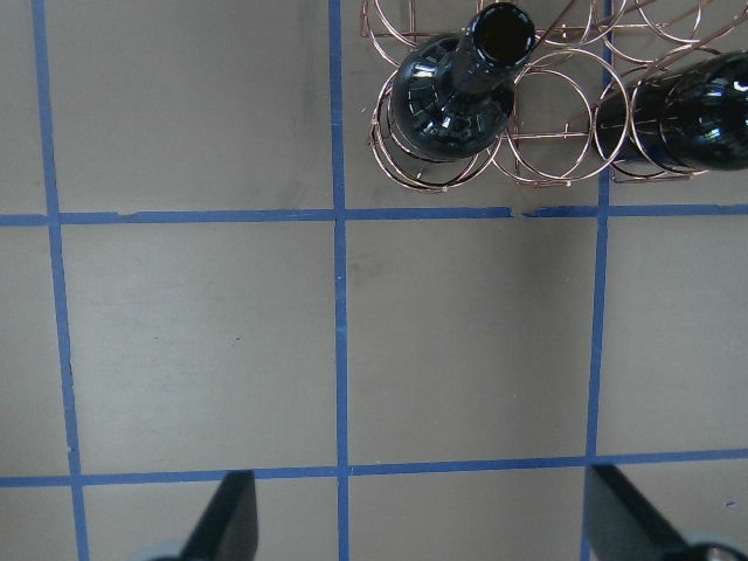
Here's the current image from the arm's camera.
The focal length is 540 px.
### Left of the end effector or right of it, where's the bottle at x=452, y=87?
right

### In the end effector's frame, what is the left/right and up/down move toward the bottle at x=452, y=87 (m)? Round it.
right: 0.03; up: 0.14

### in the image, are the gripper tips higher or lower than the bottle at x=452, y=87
lower

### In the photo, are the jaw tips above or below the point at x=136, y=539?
above

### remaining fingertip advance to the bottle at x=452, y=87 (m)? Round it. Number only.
0.12

